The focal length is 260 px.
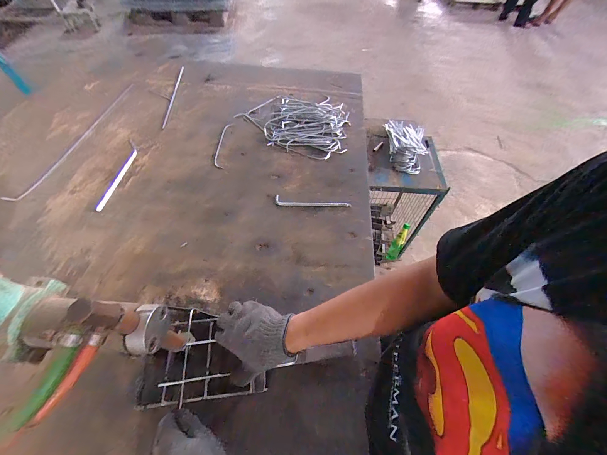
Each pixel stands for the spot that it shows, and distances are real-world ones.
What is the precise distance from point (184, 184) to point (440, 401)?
736 mm

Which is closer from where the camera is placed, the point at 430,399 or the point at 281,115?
the point at 430,399

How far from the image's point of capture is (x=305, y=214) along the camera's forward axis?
70.6cm

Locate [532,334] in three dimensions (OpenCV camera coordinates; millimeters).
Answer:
(158, 74, 177)

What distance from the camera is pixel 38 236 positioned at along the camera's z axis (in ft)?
2.053

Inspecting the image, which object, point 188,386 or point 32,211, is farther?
point 32,211

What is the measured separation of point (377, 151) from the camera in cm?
106.8

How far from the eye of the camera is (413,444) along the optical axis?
0.271 m

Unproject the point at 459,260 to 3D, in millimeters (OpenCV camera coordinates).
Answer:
(187, 40, 310)

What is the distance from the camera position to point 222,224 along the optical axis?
67.7 centimetres

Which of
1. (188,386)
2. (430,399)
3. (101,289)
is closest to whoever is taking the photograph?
(430,399)

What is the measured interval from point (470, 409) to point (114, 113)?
1.077 meters

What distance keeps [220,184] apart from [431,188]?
0.772 metres

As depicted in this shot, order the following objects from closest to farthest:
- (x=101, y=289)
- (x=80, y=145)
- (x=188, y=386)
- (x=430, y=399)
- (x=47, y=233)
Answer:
(x=430, y=399), (x=188, y=386), (x=101, y=289), (x=47, y=233), (x=80, y=145)

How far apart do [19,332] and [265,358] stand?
309 millimetres

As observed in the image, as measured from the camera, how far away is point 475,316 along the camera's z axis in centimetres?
22.1

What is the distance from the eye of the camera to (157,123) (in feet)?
2.845

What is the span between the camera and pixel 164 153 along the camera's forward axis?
788mm

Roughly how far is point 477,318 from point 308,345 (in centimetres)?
26.0

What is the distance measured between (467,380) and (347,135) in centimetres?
80.6

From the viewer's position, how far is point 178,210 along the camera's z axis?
2.263 feet

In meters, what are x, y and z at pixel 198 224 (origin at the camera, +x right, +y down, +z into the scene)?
(-0.273, -0.008, 0.669)

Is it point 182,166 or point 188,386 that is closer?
point 188,386
